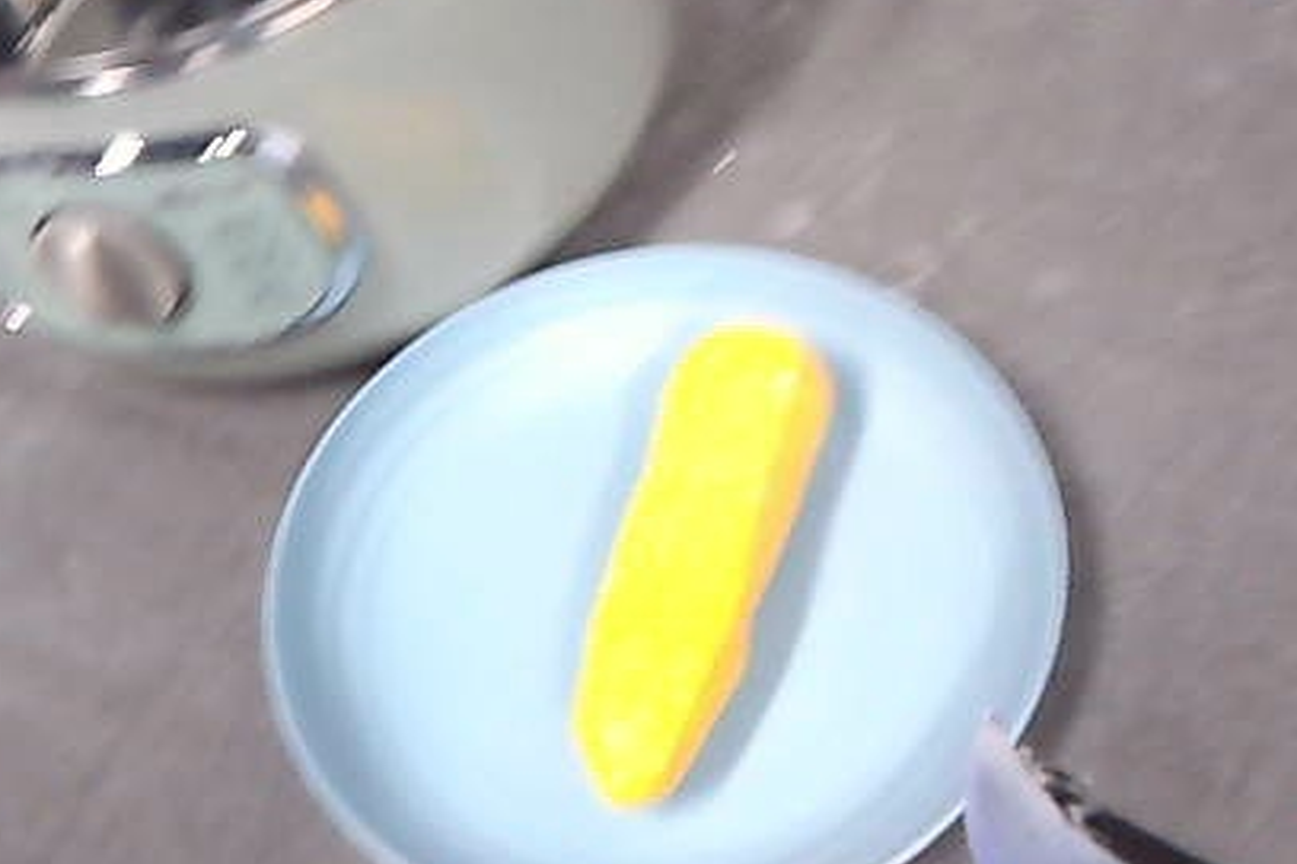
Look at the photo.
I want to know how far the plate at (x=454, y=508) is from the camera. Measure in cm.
It's roughly 40.8 centimeters from the lens.
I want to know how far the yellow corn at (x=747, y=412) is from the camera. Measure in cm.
It's roughly 35.8 centimeters from the lens.
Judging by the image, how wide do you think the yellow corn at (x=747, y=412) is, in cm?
roughly 3.7 centimeters
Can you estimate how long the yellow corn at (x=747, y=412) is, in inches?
I make the yellow corn at (x=747, y=412) about 5.0 inches.
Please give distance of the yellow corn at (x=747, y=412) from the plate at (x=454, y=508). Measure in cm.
Just about 9.3 centimeters.
